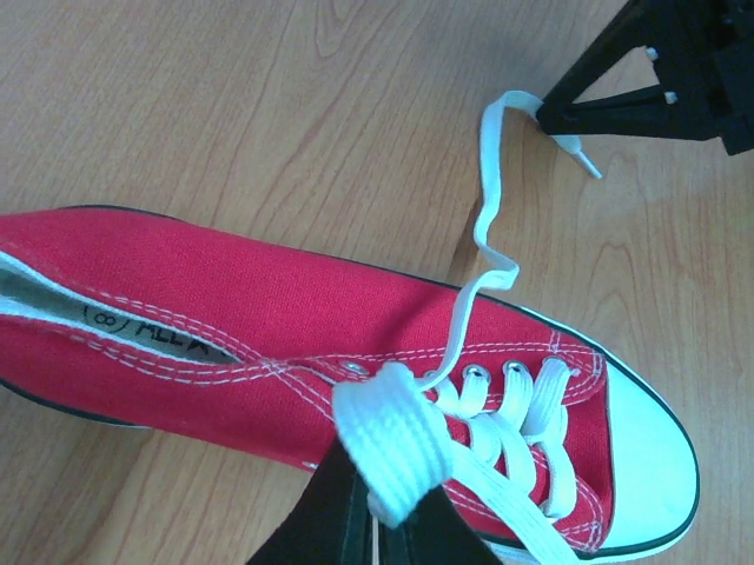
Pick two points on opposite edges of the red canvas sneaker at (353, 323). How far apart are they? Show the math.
True size ≈ 22.7 cm
Edge pixels: (25, 213), (687, 436)
Size in the image = √((687 − 25)² + (436 − 213)²) = 699 px
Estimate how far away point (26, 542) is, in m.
0.13
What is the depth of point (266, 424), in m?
0.11
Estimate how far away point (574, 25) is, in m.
0.29
